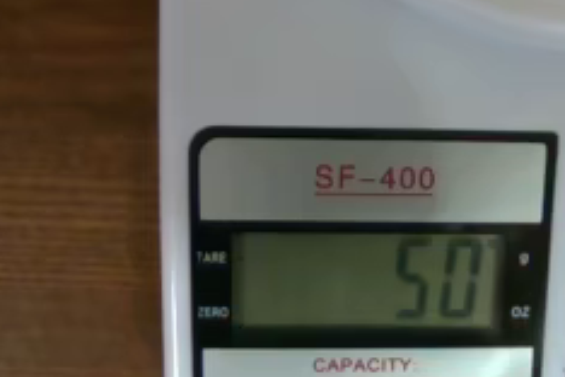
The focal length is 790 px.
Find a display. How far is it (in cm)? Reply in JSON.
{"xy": [315, 281], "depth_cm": 15.1}
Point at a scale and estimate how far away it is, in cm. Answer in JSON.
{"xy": [556, 83], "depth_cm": 14.6}
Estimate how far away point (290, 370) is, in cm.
15.3
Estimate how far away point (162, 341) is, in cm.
16.7
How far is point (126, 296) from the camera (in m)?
0.166
